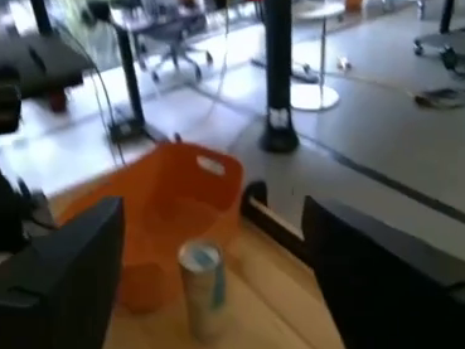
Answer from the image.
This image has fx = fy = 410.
How much is the width of the silver can?
[A] 3cm
[B] 5cm
Answer:
B
